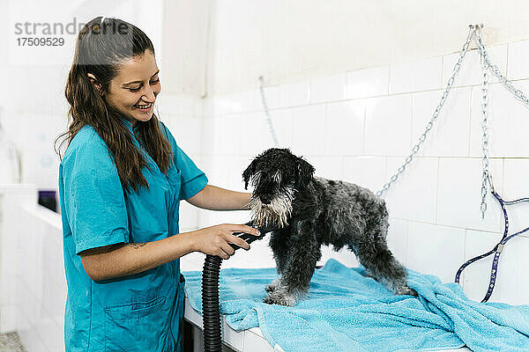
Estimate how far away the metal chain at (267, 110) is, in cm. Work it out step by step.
Opposite edges: (259, 76), (276, 146)
Actual span ≈ 29.7 cm
Apparent span = √((276 - 259)² + (146 - 76)²) = 72 px
Focal length ≈ 510 px
Depth = focal length × actual span / apparent span = 510 × 29.7 / 72 = 210.4 cm
